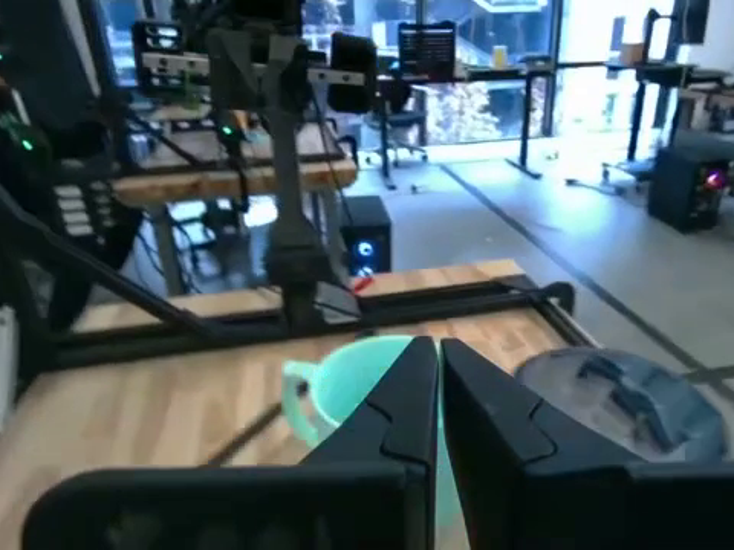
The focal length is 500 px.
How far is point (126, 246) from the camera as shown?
1.907 meters

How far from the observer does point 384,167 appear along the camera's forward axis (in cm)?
471.5

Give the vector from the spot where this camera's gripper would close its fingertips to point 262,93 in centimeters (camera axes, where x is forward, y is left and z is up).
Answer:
(25.9, 9.4, 15.0)

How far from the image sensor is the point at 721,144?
3167 millimetres

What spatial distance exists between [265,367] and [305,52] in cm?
43.7

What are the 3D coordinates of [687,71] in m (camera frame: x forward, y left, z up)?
(3.677, -2.492, 1.590)

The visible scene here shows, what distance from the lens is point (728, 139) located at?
10.471 ft

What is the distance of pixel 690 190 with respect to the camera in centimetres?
315.1

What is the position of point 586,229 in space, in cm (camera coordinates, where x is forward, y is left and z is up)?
(340.1, -154.5, 31.8)

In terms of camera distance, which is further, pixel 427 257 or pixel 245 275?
pixel 427 257

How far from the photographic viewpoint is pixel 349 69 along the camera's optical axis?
41.6 cm

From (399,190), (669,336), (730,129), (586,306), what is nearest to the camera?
(669,336)

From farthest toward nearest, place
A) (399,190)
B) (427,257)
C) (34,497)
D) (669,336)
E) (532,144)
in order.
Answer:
(532,144), (399,190), (427,257), (669,336), (34,497)

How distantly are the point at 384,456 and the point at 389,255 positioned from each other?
89.86 inches

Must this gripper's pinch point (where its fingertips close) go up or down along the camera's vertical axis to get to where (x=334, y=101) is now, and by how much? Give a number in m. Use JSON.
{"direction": "up", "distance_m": 0.167}

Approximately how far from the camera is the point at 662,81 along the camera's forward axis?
12.525 ft

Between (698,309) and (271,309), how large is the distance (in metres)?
2.413

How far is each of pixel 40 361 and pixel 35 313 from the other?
71mm

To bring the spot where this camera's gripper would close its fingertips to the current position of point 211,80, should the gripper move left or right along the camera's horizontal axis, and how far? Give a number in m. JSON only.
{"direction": "left", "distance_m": 0.136}

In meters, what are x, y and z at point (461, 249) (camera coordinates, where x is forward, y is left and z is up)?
(3.186, -0.610, 0.163)

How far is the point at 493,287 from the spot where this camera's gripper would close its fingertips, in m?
0.761

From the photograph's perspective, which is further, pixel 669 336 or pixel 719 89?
pixel 719 89

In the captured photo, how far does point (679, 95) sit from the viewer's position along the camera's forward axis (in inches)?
141.90

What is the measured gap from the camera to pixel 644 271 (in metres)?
2.785

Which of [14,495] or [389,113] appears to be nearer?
[14,495]

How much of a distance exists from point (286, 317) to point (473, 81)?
4155mm

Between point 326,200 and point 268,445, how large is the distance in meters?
1.373
